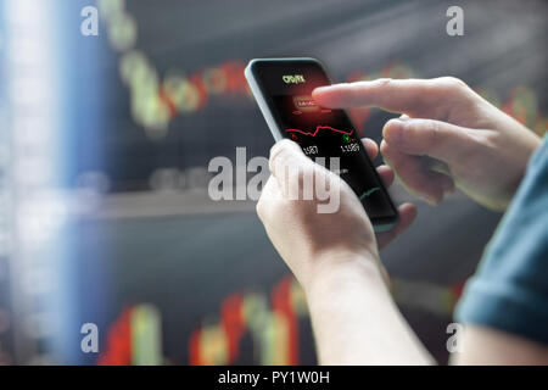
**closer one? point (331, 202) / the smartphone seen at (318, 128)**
Point (331, 202)

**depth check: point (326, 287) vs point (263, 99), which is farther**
Point (263, 99)

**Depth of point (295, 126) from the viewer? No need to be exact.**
23 inches

